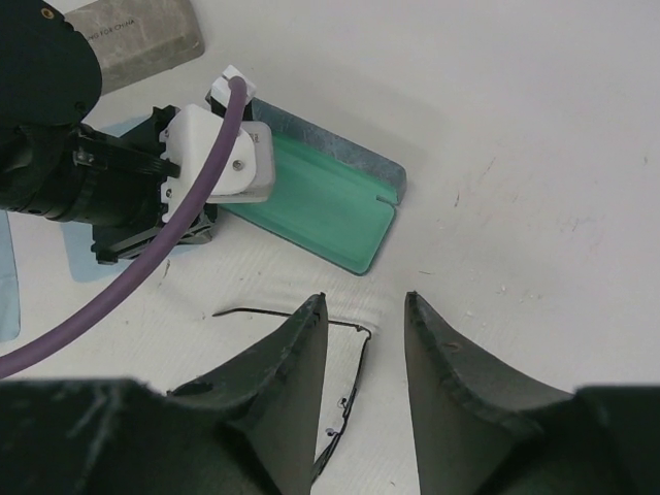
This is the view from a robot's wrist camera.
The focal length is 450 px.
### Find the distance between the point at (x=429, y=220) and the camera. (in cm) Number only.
37.8

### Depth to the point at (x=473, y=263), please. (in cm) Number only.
36.7

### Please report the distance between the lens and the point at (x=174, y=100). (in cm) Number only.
43.4

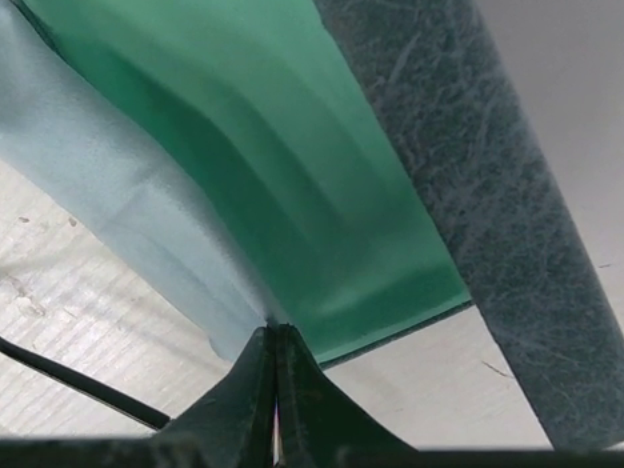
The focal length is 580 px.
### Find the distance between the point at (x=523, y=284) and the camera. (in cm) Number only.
8.2

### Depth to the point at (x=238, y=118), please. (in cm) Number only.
15.9

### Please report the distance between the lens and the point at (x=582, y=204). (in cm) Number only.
16.4

